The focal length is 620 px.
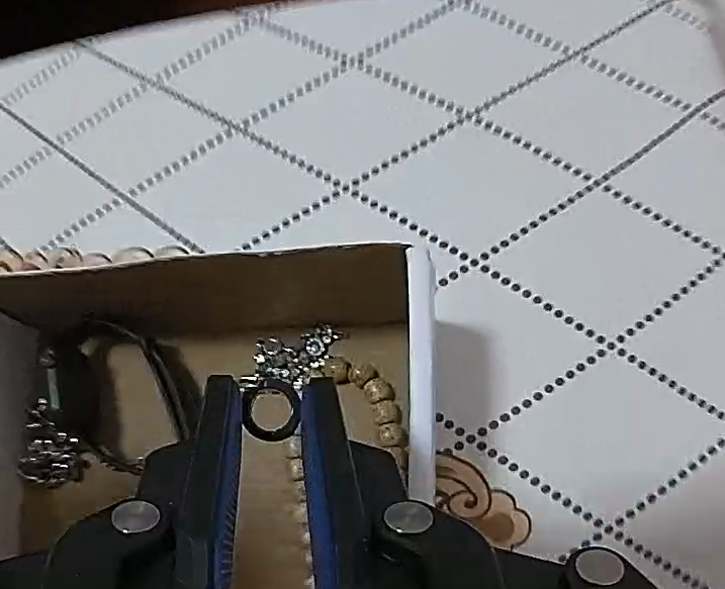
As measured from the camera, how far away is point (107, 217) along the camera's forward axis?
10.74 inches

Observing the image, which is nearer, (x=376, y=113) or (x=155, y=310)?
(x=155, y=310)

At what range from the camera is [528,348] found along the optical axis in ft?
0.743

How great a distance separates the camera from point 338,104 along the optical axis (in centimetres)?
27.2

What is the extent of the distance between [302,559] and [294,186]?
0.497 feet

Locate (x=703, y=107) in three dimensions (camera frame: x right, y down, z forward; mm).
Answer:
(156, -78, 242)

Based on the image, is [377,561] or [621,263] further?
[621,263]

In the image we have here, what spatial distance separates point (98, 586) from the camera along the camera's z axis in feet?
0.200

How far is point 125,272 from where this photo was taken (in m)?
0.188

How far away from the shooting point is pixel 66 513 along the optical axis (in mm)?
228

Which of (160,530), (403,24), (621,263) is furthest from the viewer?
(403,24)

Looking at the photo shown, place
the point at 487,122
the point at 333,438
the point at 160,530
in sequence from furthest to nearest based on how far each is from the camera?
the point at 487,122 → the point at 333,438 → the point at 160,530

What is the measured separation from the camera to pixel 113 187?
278 millimetres

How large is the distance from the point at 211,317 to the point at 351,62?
13.9 cm

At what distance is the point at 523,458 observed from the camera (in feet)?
0.702

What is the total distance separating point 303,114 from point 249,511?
17.1 centimetres

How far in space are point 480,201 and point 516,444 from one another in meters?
0.096

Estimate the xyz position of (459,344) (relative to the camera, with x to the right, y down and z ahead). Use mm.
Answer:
(36, 19, 231)

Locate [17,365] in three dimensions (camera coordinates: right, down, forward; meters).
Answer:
(-0.145, 0.033, 0.237)

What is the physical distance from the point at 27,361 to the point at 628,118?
28.2 cm

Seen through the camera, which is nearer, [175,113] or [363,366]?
[363,366]

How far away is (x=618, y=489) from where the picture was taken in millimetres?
204

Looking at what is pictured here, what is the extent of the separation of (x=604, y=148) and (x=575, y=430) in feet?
0.381
